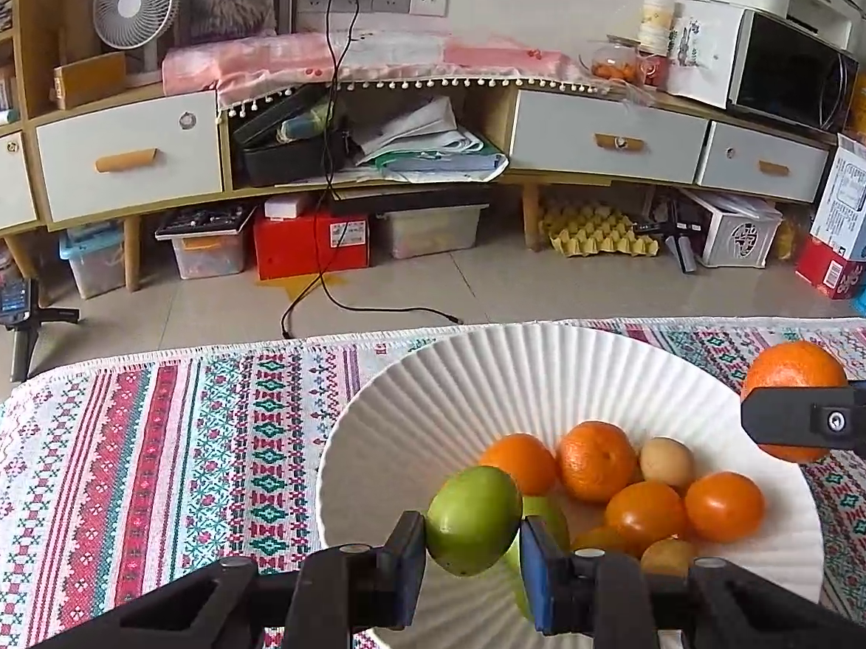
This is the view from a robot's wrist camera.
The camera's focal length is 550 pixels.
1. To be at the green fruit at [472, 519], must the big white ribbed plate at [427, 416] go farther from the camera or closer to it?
closer
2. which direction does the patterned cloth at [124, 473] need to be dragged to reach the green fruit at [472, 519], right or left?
right
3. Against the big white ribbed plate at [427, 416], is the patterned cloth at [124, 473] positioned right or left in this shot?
left
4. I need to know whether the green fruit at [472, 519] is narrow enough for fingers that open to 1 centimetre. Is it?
no
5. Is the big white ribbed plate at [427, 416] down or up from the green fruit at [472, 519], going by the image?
up
